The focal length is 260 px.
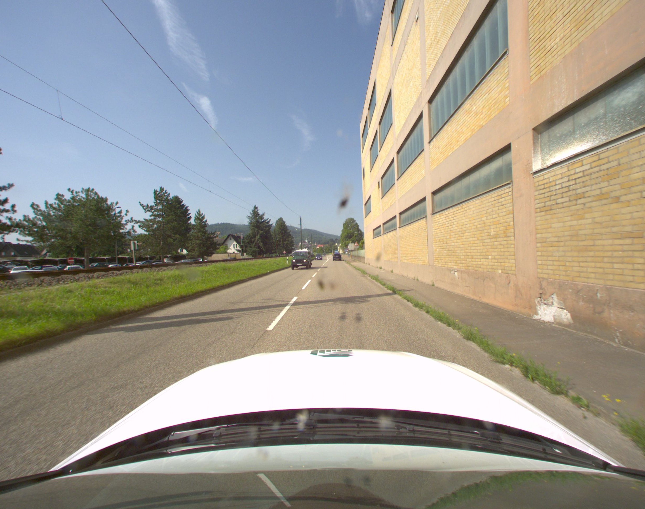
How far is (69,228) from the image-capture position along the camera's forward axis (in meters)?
27.0

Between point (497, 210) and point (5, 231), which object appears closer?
point (497, 210)

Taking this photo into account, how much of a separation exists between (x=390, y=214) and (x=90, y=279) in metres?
15.9

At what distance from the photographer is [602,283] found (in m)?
3.76

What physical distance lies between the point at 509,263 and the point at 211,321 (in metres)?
7.03

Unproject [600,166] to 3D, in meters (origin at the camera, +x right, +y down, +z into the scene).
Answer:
(4.15, -1.29, 3.70)

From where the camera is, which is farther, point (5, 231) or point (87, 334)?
point (5, 231)

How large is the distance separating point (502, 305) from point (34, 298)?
443 inches

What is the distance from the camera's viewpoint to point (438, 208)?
392 inches

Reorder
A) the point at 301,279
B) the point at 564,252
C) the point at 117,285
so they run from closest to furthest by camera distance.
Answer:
1. the point at 564,252
2. the point at 117,285
3. the point at 301,279

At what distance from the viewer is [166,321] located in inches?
239

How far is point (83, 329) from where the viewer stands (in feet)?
17.5

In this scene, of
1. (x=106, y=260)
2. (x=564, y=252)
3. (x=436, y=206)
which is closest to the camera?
(x=564, y=252)

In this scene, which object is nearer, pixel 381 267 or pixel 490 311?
pixel 490 311

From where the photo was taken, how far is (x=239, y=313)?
22.0 feet

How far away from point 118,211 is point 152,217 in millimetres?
10069

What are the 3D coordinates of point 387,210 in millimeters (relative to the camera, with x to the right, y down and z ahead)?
(4833, -3229, 18838)

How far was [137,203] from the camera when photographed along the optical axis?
119ft

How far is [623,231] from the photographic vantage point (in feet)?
11.3

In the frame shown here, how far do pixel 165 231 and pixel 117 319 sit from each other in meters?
40.6

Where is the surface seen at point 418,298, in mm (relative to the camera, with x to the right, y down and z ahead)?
(2986, 1354, 7825)

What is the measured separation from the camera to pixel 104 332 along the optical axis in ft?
17.5

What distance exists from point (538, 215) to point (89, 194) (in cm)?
3495
